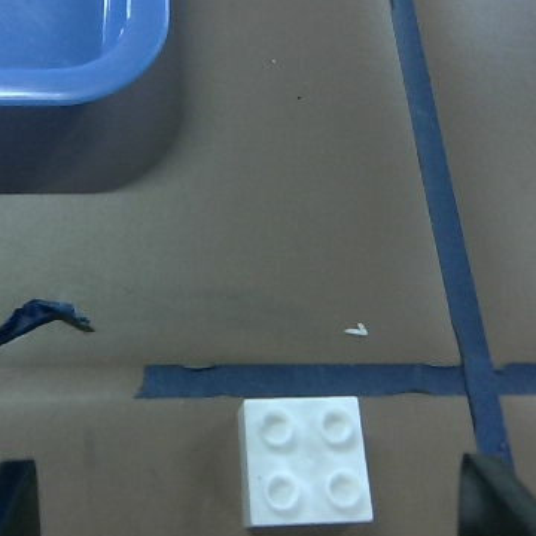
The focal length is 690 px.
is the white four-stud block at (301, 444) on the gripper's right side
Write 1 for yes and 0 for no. 1
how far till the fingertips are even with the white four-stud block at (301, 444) 2.1 cm
